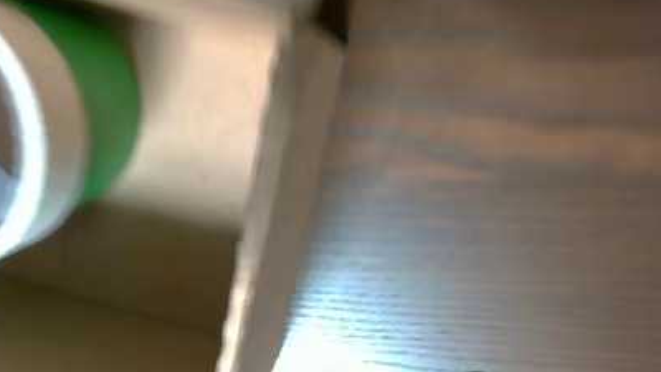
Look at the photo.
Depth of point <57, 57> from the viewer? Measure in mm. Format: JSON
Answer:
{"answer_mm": 161}
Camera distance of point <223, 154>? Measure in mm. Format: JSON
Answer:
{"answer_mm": 215}
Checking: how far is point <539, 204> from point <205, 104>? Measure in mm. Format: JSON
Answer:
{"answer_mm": 133}
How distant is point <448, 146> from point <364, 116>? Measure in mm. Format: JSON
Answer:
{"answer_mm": 33}
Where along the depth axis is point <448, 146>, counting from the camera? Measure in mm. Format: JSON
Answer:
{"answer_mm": 205}
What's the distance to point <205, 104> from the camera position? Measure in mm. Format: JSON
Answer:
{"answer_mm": 212}
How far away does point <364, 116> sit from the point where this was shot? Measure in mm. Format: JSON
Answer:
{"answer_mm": 207}
